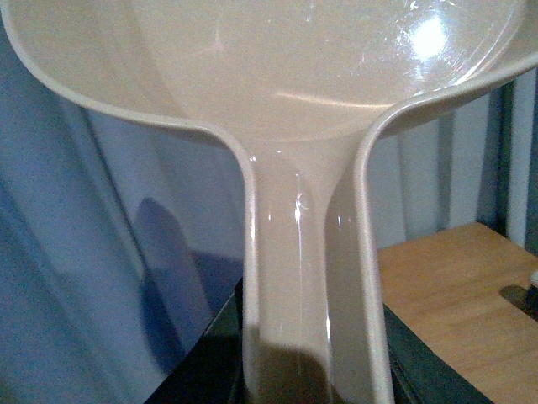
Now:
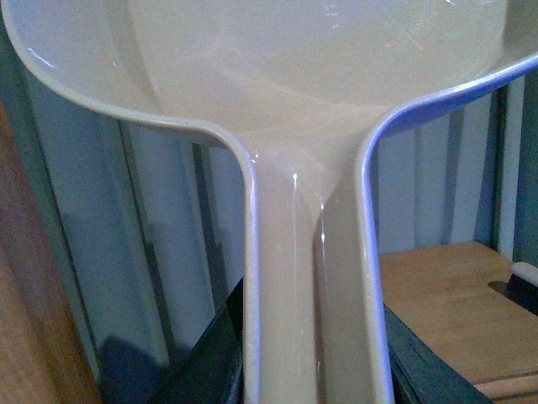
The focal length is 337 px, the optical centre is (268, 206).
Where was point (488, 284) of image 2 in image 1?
[501, 292]
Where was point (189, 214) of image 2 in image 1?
[109, 243]
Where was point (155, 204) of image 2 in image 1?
[61, 238]
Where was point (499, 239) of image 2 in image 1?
[509, 219]
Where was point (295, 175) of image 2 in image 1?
moved
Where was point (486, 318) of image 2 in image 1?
[501, 352]
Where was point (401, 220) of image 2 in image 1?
[386, 210]
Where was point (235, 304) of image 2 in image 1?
on the gripper
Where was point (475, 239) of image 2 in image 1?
[478, 220]
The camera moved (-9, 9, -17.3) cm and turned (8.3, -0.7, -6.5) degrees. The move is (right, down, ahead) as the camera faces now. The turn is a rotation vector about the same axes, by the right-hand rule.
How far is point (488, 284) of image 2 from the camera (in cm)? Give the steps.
Same point in image 1: (501, 292)
Lens distortion: small
Corrected for the turn = (501, 292) rotated by (-8.3, 0.7, 6.5) degrees = (506, 376)
Disparity in y = 376 - 284 = 92 px
Pixels from centre = 376 - 206 = 170 px
Depth = (focal length × move down - pixels from centre × move ahead) / disparity = (337 × 9 - 170 × (-17.3)) / 92 = (3033 - (-2941)) / 92 = 5974 / 92 = 64.9 cm
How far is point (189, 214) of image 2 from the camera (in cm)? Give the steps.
Same point in image 1: (109, 243)
Lens distortion: small
Corrected for the turn = (109, 243) rotated by (-8.3, 0.7, 6.5) degrees = (104, 274)
Disparity in x = 104 - 189 = -85 px
Pixels from centre = 104 - 268 = -164 px
Depth = (focal length × move right - pixels from centre × move ahead) / disparity = (337 × (-9) - (-164) × (-17.3)) / (-85) = (-3033 - 2837.2) / (-85) = -5870.2 / (-85) = 69.1 cm
